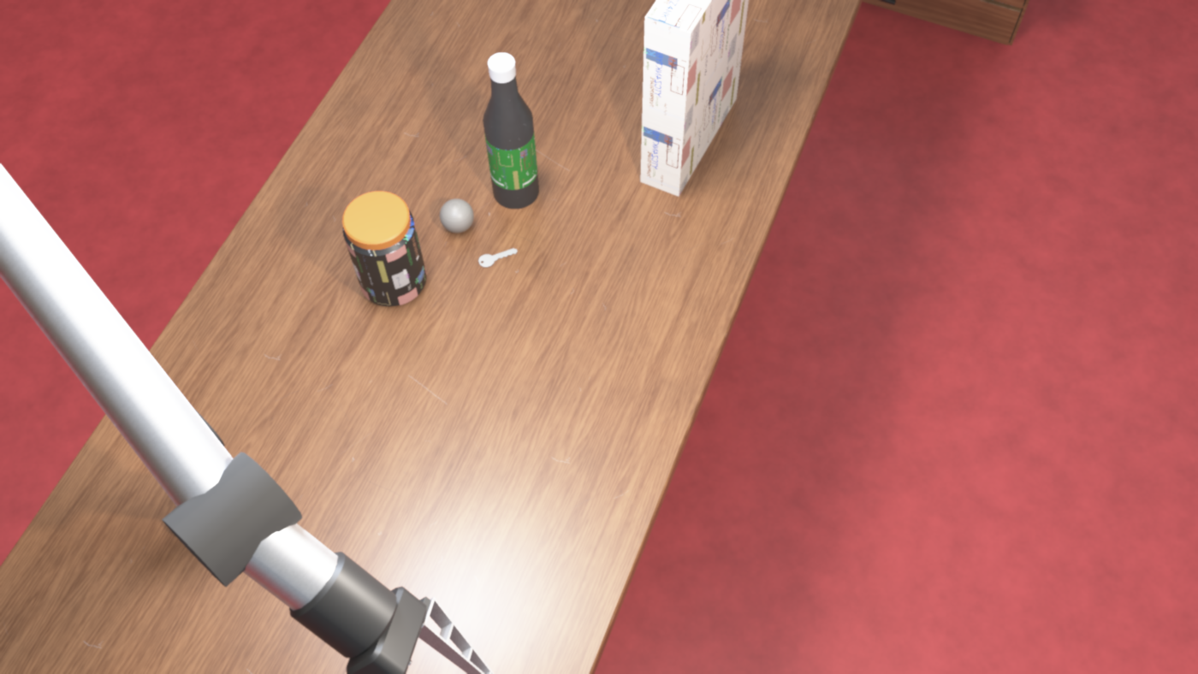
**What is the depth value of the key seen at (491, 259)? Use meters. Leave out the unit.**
1.47

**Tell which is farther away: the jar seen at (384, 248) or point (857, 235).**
point (857, 235)

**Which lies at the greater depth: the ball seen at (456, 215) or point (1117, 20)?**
point (1117, 20)

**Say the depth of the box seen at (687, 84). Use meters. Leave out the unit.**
1.35

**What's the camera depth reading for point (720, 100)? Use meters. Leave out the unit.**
1.53

